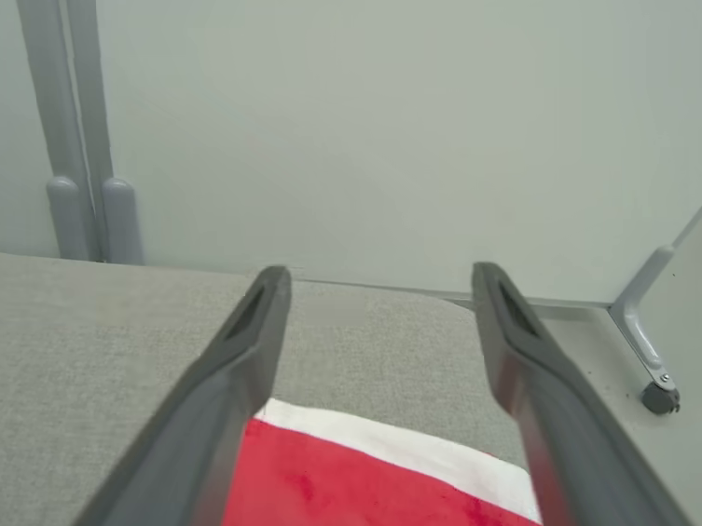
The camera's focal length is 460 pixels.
Operator: Find the depth of the surface at x=140, y=363. I need it in mm.
Robot: Around 277 millimeters.
Operator: From where this photo was taken, how far away is the surface at x=20, y=411 in mm?
Robot: Roughly 239 millimeters from the viewpoint.
Operator: At what distance from the camera does the surface at x=139, y=282 appear in mm?
Robot: The depth is 322 millimeters.
Operator: Camera distance of the surface at x=52, y=521 in mm?
Robot: I'd estimate 208 millimeters.
Operator: Could you work out the distance between the surface at x=20, y=411 and the surface at x=15, y=287 in mm?
Robot: It's about 96 millimeters.
Operator: I need the actual distance from the surface at x=140, y=363 to the surface at x=139, y=282, not the on-screen one. I need it in mm.
Robot: Roughly 68 millimeters in a straight line.
Operator: What is the depth value of the surface at x=221, y=305 in mm?
Robot: 324 millimeters, roughly.
Operator: Estimate the true distance between the surface at x=221, y=305 and the surface at x=52, y=521. I need it in mm.
Robot: Somewhere around 151 millimeters.
